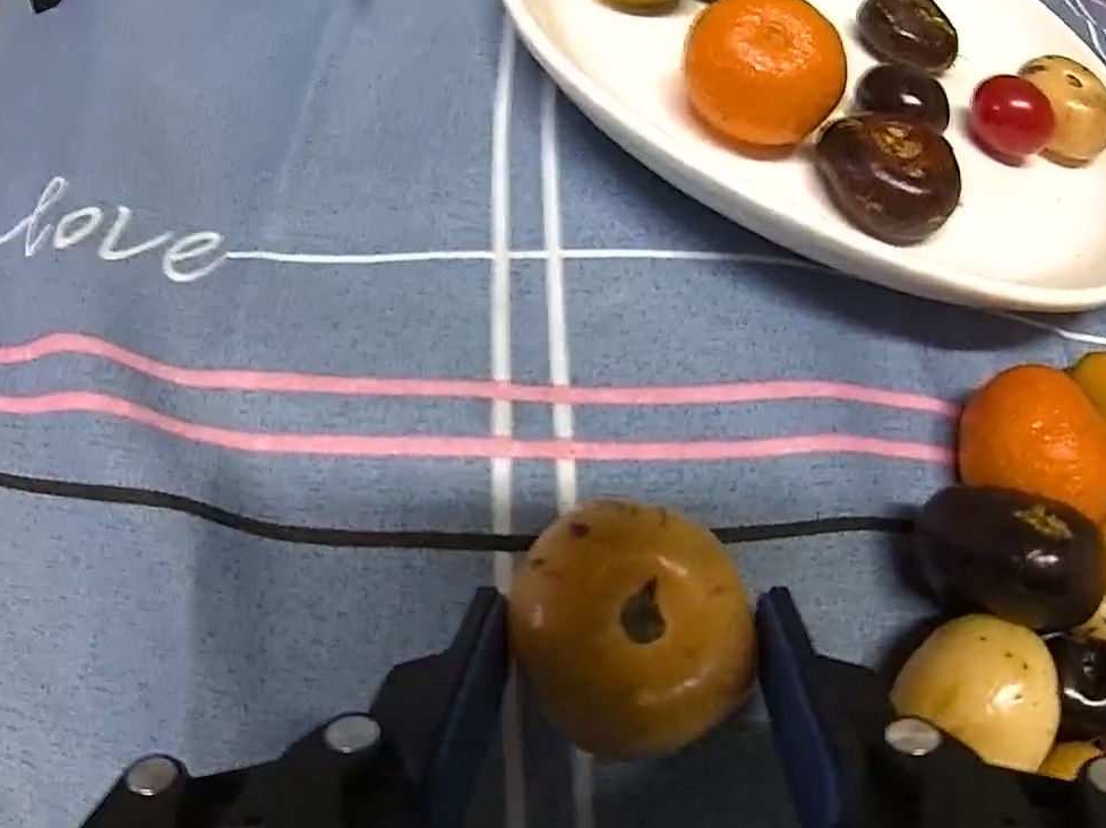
[request] Towing the brown round fruit at (632, 629) and the red fruit at (1010, 113) away from the lens together, is the red fruit at (1010, 113) the trailing one?
[reply] no
[request] Which side of the frame, left or right, would you cut away to lose the red fruit at (1010, 113) while keeping the brown round fruit at (632, 629)?
[reply] right
[request] Which side of the red fruit at (1010, 113), right or left, should a spoon go if it must sit between the red fruit at (1010, 113) and the brown round fruit at (632, 629) in the picture?
[reply] left
[request] If a ripple spread out evenly in all directions from the camera, which object would it pass second, the brown round fruit at (632, 629) or the red fruit at (1010, 113)?
[reply] the red fruit
